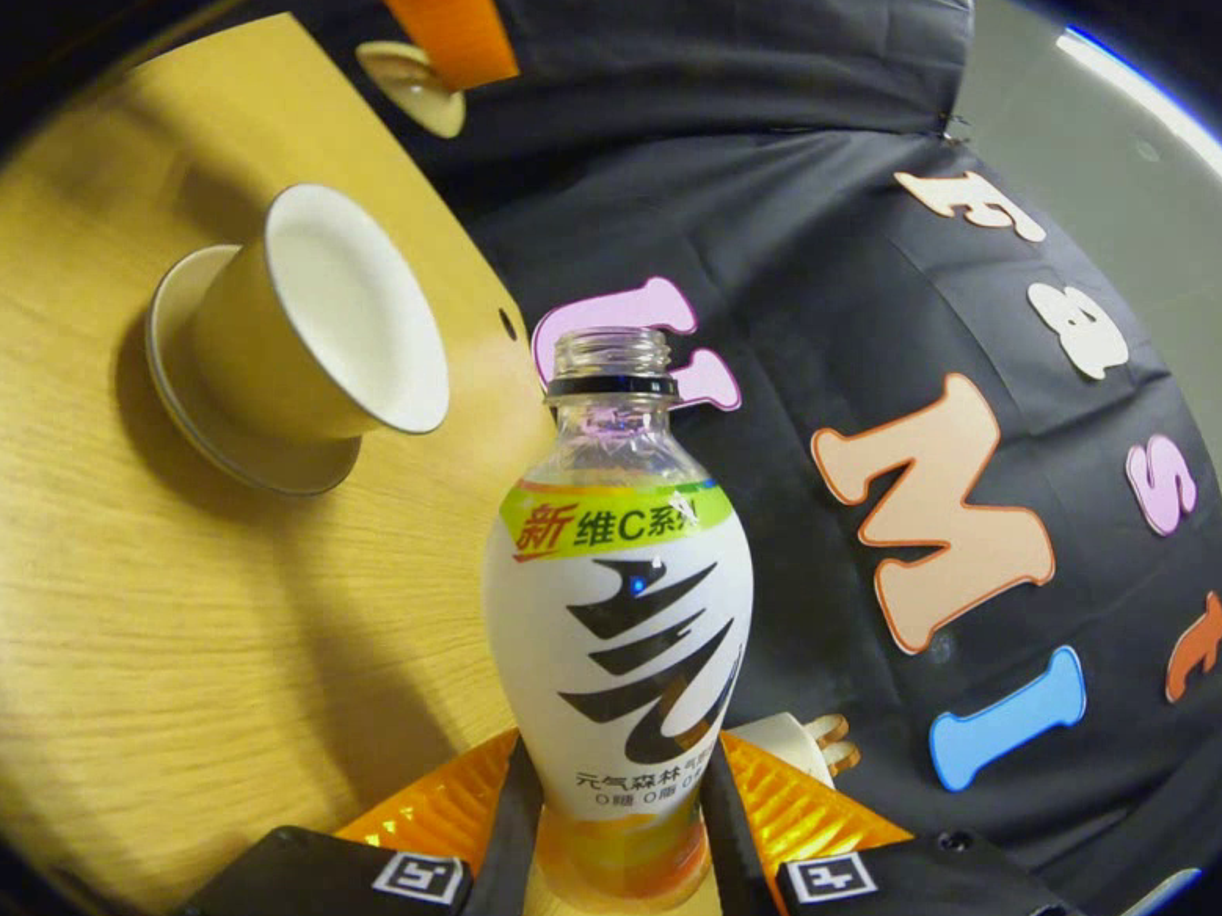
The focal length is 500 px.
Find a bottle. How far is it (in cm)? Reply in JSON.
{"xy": [614, 545], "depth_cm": 8.6}
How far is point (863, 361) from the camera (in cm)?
70.3
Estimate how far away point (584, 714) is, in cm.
9.3
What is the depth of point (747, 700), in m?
0.636
